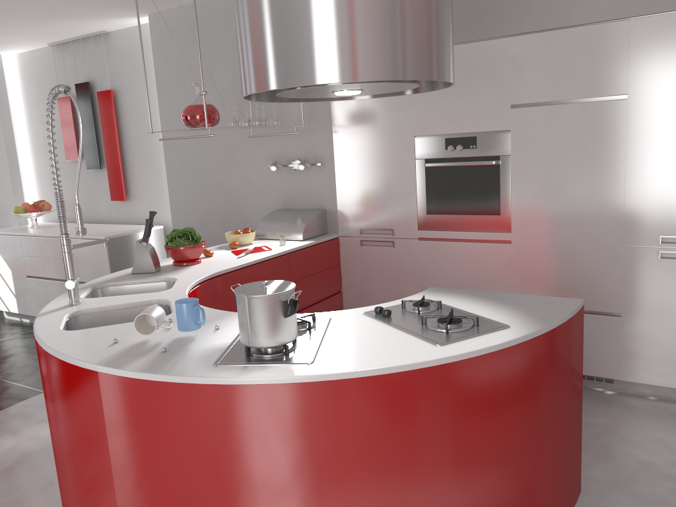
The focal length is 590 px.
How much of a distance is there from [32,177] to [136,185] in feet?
5.34

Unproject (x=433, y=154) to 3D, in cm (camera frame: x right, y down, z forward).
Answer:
(59, -62, 363)

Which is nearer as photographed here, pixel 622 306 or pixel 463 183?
pixel 622 306

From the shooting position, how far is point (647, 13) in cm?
291

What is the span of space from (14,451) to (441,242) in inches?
106

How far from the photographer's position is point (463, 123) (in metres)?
3.49

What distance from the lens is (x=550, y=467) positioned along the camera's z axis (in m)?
2.00

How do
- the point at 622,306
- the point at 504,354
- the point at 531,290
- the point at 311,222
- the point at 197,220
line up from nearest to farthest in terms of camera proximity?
the point at 504,354 < the point at 622,306 < the point at 531,290 < the point at 311,222 < the point at 197,220

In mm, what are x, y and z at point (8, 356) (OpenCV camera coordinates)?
(-2613, 820, 4648)

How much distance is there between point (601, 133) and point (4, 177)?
5.73 meters

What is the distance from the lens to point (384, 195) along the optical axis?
3.86 meters

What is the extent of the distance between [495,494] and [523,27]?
8.15 feet

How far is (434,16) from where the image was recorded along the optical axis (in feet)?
5.10

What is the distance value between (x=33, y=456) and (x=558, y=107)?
3352 millimetres

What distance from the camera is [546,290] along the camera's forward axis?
11.2 feet

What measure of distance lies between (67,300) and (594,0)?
9.80ft

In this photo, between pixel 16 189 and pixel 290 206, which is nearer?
pixel 290 206

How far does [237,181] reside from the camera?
4.49 metres

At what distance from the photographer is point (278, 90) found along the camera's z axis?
201 centimetres

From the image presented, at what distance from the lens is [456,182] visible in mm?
3586

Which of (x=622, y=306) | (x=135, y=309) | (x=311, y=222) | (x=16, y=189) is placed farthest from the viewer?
(x=16, y=189)

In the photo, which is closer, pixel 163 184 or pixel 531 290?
pixel 531 290

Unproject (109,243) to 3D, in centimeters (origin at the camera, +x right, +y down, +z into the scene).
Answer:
(-185, -8, 474)
